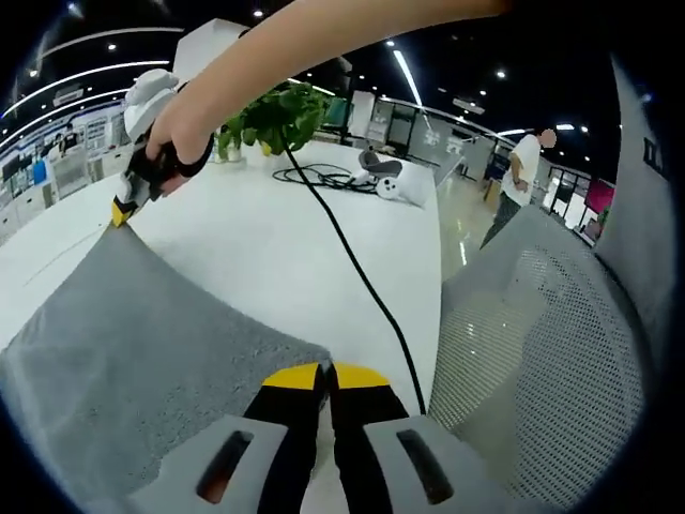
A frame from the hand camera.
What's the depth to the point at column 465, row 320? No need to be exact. It's about 0.22 m away.
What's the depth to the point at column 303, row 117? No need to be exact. It's about 0.57 m away.
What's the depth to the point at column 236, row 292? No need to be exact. It's about 0.22 m away.
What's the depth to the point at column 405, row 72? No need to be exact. It's about 3.72 m away.
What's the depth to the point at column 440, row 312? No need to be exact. It's about 0.25 m away.
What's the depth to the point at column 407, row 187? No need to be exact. It's about 0.57 m away.
